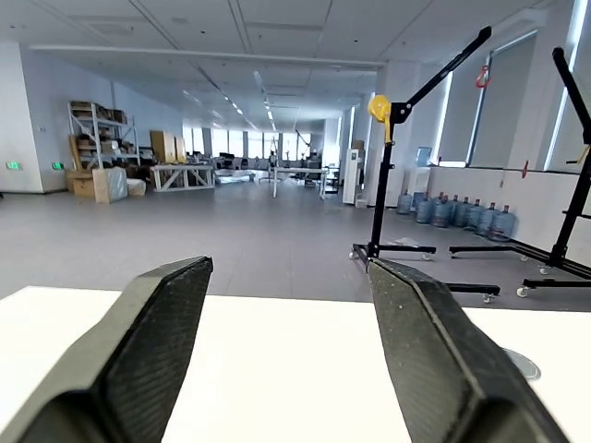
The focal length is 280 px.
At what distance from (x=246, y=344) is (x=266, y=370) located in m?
0.046

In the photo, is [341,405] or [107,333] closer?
[107,333]

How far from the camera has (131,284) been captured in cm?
6.9

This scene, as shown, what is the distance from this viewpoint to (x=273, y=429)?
0.230 meters

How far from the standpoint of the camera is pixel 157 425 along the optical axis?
0.217ft

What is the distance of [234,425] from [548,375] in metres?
0.326

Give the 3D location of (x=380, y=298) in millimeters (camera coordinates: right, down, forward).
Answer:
(27, 18, 88)

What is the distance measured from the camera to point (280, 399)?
25.7cm

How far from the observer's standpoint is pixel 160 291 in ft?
0.218

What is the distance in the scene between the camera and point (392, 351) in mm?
78

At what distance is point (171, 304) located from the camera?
0.071 meters

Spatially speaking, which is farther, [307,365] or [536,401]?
[307,365]

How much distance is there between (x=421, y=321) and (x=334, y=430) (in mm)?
216

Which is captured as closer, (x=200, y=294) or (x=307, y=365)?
(x=200, y=294)

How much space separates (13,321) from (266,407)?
13.26 inches

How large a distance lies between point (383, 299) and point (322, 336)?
273 mm

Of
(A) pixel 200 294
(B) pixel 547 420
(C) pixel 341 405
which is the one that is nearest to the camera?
(B) pixel 547 420

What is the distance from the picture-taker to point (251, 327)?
0.353 metres

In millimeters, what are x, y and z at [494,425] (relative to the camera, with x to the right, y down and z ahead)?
(35, 32, 49)

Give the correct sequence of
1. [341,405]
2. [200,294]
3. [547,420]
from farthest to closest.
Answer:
[341,405]
[200,294]
[547,420]

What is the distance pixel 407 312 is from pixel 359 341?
287 millimetres

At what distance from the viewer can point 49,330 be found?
1.080 ft

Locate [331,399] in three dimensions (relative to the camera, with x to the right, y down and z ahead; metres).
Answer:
(0.033, 0.145, 0.259)
